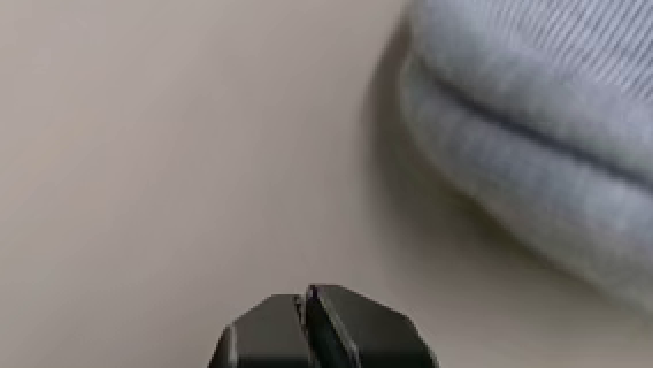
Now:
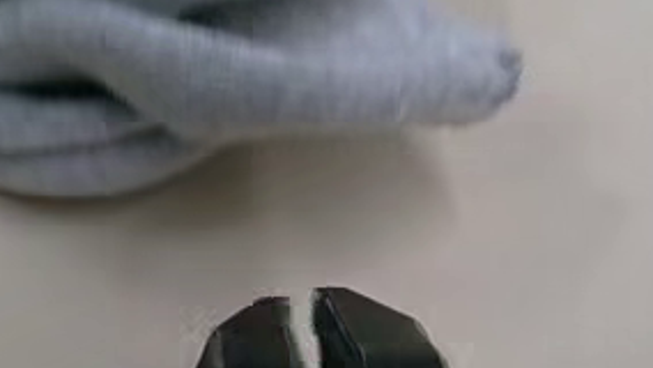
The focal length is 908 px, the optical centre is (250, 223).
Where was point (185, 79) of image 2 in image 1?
moved
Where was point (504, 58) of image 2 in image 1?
moved
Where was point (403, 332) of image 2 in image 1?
on the gripper
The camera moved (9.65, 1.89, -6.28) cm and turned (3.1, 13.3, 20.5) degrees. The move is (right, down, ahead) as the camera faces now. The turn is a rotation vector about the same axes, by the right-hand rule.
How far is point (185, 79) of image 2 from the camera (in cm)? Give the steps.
Same point in image 1: it moved, so can't triangulate
Depth by eye: about 14.8 cm
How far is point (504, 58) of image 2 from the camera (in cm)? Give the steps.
Same point in image 1: it moved, so can't triangulate
Depth by eye: about 14.8 cm
